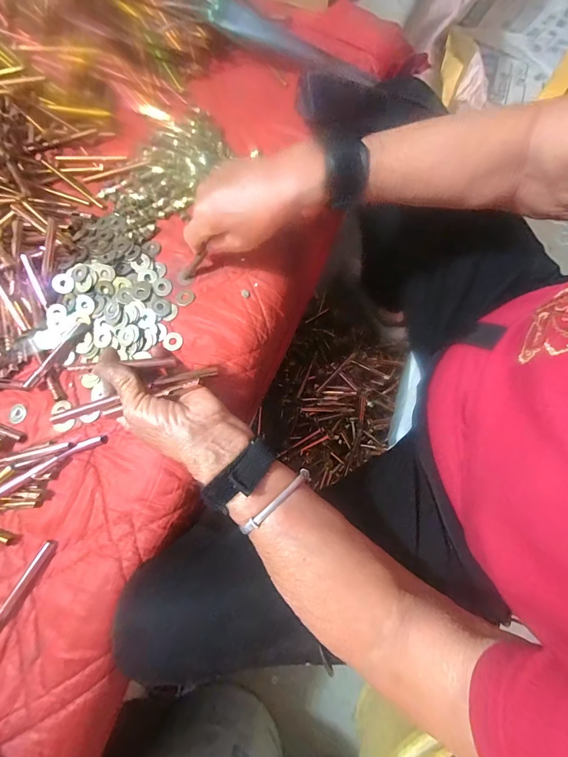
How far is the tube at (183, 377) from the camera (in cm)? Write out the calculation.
Edges: (150, 383), (219, 371)
True size ≈ 6.6 cm
Size in pixels = √((219 − 150)² + (383 − 371)²) = 70 px
Focal length ≈ 350 px
Depth = focal length × true size ÷ size in pixels = 350 × 6.6 ÷ 70 = 33.0 cm
